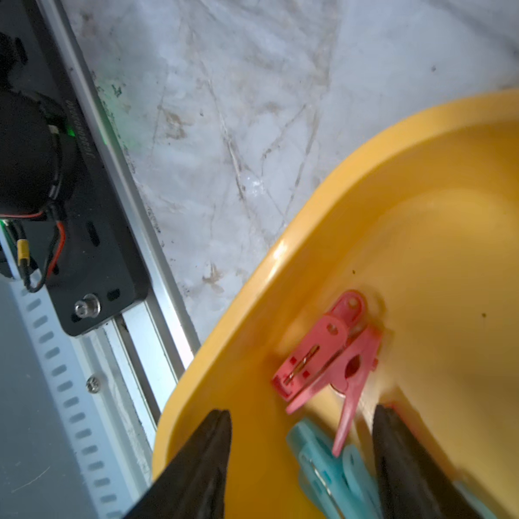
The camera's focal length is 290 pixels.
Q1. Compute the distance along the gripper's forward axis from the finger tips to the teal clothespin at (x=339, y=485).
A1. 0.8 centimeters.

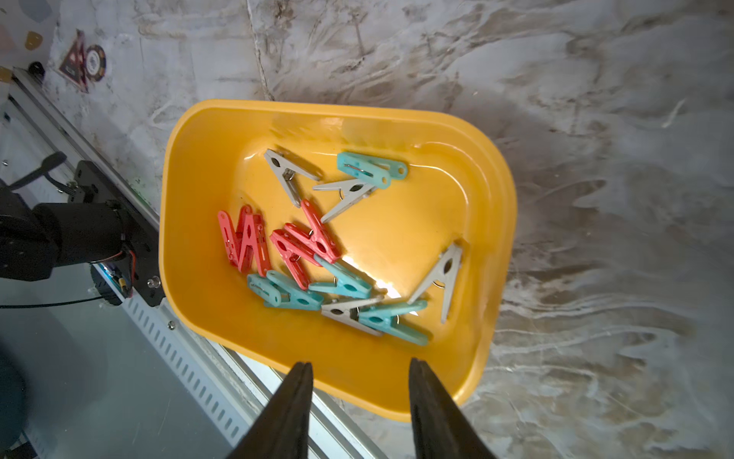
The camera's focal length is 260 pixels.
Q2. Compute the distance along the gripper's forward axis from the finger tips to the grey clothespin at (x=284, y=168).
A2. 16.0 centimeters.

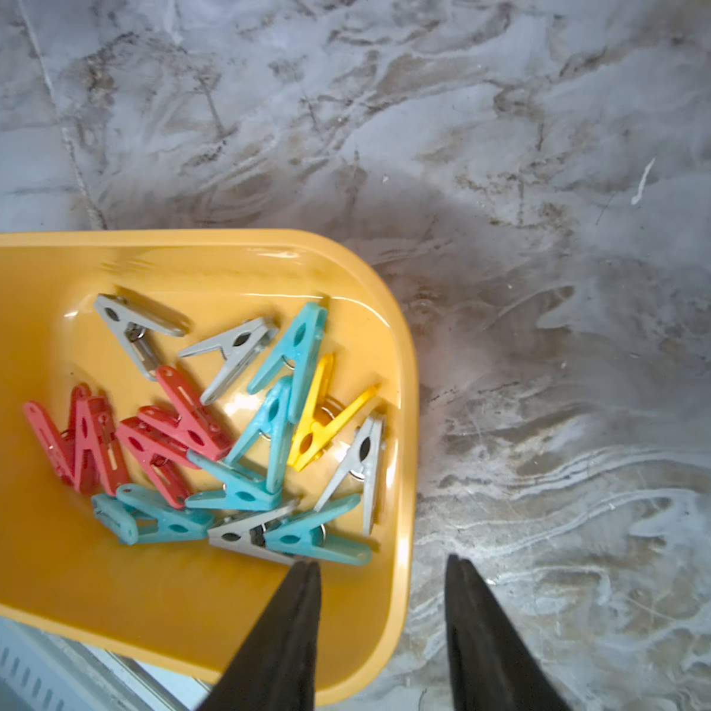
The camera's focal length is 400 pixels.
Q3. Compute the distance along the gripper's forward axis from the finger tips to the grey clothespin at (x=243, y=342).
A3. 12.6 centimeters.

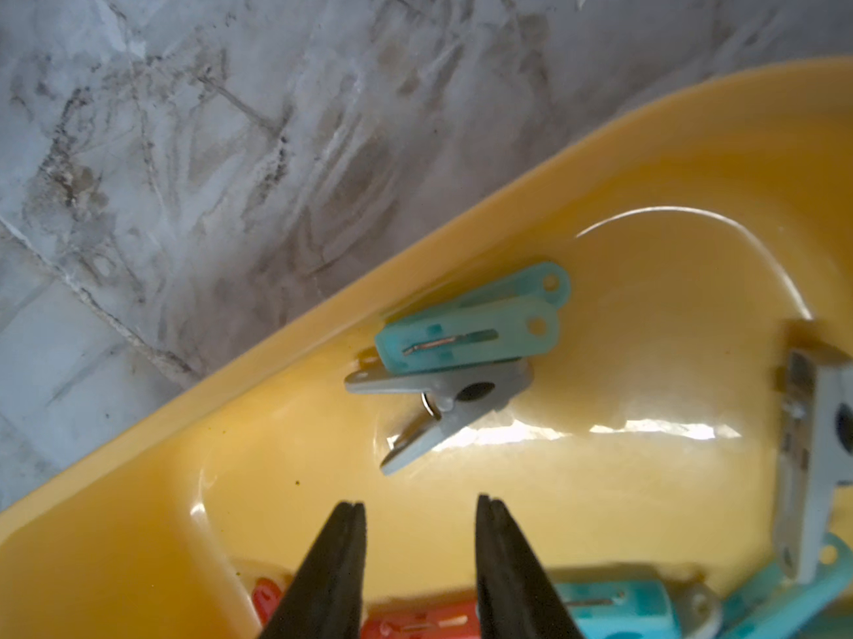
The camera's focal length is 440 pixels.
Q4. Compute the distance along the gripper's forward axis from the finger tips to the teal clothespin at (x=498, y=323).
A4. 2.9 centimeters.

